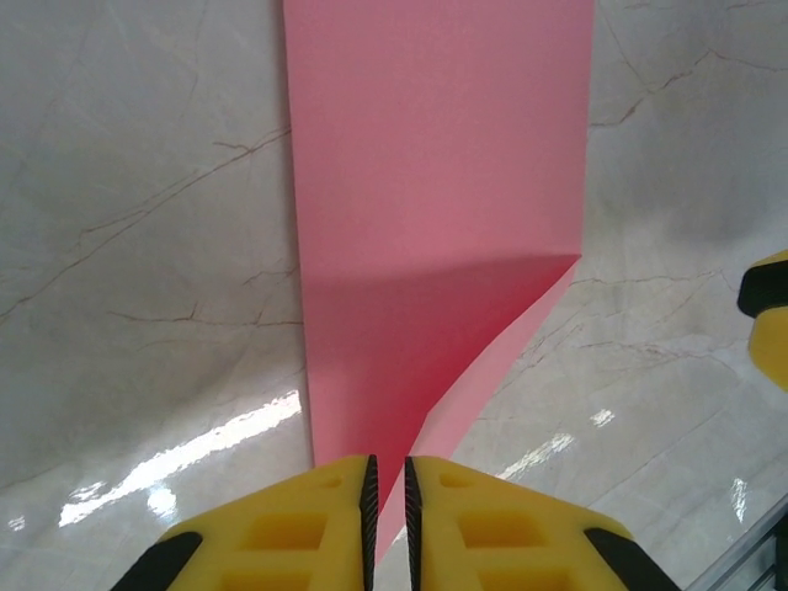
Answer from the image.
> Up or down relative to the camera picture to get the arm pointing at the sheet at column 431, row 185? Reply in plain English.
Pointing the TCP at the sheet at column 431, row 185 means moving it in the image up.
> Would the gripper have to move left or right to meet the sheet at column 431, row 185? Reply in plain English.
Aligning the TCP with the sheet at column 431, row 185 requires a shift to the right.
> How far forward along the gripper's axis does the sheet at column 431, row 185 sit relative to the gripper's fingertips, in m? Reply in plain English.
The gripper's remaining advance to be level with the sheet at column 431, row 185 is 0.062 m.
